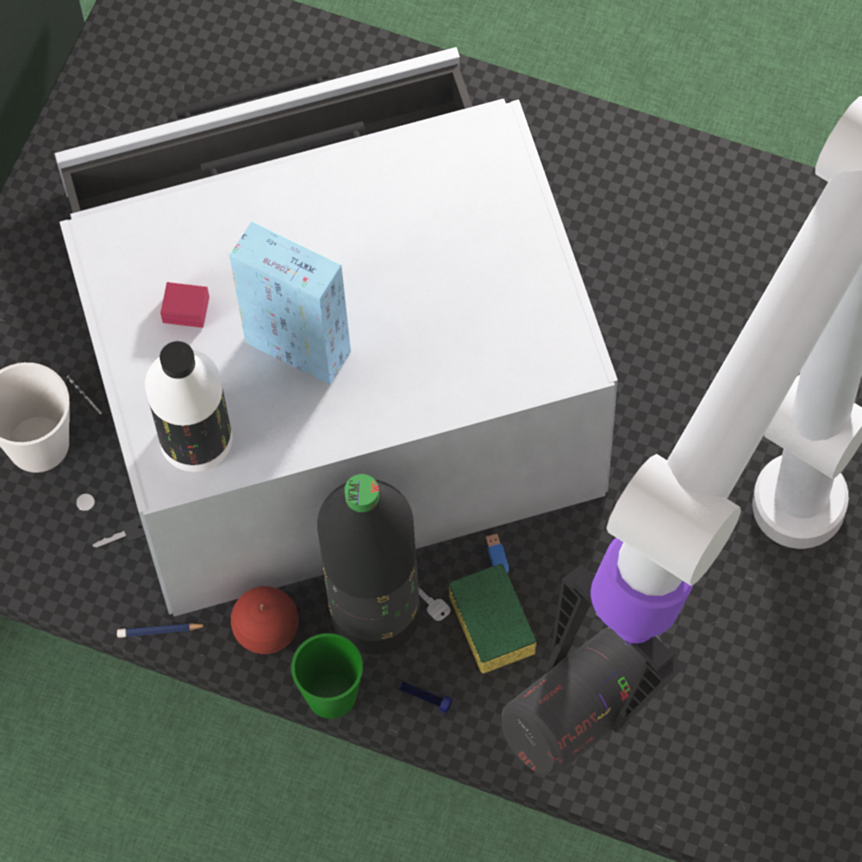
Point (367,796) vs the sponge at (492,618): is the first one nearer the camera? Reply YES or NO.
NO
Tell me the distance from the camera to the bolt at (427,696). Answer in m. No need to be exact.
2.8
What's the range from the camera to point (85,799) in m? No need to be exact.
3.6
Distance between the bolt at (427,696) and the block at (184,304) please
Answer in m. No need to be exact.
0.5
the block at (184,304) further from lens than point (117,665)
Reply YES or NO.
NO
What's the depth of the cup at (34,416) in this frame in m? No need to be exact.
3.0
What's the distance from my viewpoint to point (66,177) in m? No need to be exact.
3.0
